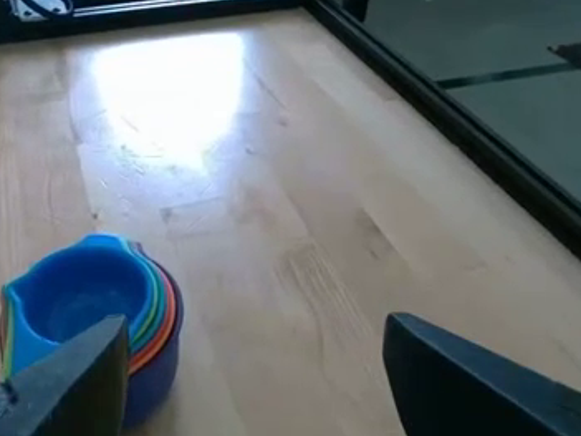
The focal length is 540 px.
Which one's nearer, the surface at (272, 352) or the surface at (176, 133)? Answer: surface at (272, 352)
Which one is more in the foreground, the surface at (73, 9) or the surface at (196, 322)? Answer: surface at (196, 322)
For this image, determine the depth of the surface at (239, 378). (in centimeters) Round it. Answer: 28
How far away from the viewer does the surface at (38, 410) sit? (in centimeters) Round it. Answer: 6
Calculate the distance from the surface at (239, 378) to the surface at (73, 9). (in centimeters) Round it. Answer: 46
For this image, determine the depth of the surface at (9, 37). (in centimeters) Round it. Answer: 53
